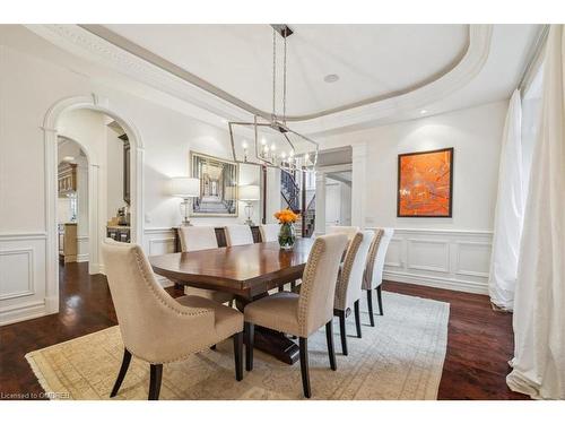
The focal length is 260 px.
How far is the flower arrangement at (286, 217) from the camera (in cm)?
251.8
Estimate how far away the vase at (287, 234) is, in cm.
258.4
